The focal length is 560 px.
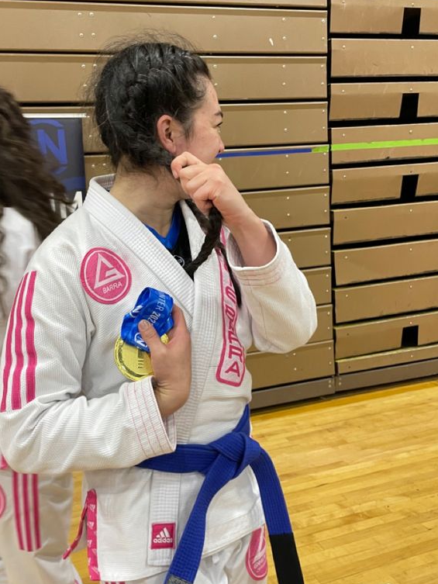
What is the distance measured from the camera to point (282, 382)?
356cm

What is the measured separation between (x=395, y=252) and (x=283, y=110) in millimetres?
1218

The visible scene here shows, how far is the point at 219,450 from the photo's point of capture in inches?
36.7

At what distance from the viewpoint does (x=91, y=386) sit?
915mm

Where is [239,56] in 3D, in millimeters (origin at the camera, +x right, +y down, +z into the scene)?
(114, -1353, 3249)

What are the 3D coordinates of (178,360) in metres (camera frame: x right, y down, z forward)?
(-0.06, 0.10, 0.82)

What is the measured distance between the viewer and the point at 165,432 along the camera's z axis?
0.82 meters

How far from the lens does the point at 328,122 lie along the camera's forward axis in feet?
11.5

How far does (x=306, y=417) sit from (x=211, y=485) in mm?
2586

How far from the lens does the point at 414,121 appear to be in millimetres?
3784

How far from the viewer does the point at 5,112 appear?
1.35 m

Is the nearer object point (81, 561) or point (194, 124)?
point (194, 124)

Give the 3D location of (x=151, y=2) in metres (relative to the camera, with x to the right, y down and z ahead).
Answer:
(-0.36, -1.55, 3.02)

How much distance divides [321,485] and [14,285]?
6.25ft

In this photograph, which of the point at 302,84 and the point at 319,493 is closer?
the point at 319,493

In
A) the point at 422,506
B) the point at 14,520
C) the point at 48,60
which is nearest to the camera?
the point at 14,520

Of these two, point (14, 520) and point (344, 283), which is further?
point (344, 283)

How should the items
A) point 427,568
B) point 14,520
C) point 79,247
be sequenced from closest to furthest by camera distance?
point 79,247, point 14,520, point 427,568

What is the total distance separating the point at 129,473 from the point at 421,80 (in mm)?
3627

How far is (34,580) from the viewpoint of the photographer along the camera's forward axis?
132 cm

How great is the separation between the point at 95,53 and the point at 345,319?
7.23ft

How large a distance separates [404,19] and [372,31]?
266 millimetres

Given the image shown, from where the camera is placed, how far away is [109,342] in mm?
888
